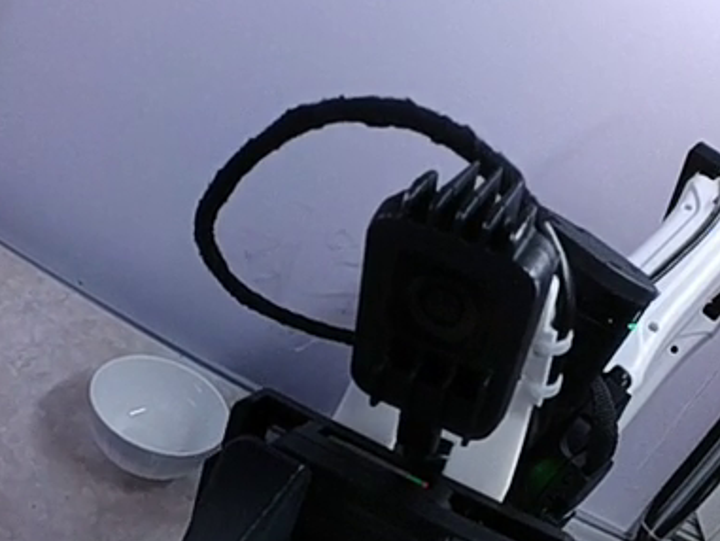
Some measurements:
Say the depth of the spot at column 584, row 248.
8.7 inches
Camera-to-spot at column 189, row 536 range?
5.0 inches
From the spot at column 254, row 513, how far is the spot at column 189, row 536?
0.6 inches
